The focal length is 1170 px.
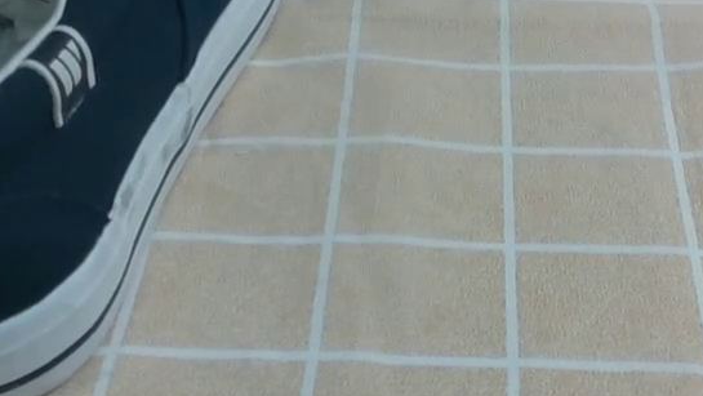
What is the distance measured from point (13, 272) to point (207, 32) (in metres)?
0.109

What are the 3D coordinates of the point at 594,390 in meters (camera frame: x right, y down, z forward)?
(0.056, 0.044, 0.266)

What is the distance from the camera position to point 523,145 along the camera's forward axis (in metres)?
0.332

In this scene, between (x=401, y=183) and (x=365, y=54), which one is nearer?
(x=401, y=183)

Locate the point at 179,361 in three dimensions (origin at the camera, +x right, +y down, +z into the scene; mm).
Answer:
(-41, 39, 278)

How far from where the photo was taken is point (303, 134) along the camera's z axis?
339 millimetres

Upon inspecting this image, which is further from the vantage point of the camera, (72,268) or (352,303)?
(352,303)

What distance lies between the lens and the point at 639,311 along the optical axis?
28.3 centimetres

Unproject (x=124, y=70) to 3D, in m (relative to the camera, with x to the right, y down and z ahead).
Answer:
(-0.055, -0.031, 0.289)

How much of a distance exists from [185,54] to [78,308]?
8.6cm

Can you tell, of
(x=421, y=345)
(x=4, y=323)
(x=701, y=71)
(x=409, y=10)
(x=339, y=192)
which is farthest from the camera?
(x=409, y=10)

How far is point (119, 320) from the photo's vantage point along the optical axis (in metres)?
0.288

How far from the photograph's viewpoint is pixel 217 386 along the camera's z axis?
27.2 centimetres

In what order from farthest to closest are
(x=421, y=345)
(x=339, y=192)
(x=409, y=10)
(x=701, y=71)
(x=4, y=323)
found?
1. (x=409, y=10)
2. (x=701, y=71)
3. (x=339, y=192)
4. (x=421, y=345)
5. (x=4, y=323)

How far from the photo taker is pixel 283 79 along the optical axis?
1.180 feet

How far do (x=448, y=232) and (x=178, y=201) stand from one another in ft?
0.243

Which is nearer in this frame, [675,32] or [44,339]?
[44,339]

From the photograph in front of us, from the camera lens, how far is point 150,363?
27.8 centimetres

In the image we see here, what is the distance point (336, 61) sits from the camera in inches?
14.37

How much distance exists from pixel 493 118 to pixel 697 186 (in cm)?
6.2

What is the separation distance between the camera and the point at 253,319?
0.940 ft

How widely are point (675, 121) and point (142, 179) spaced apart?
153 millimetres
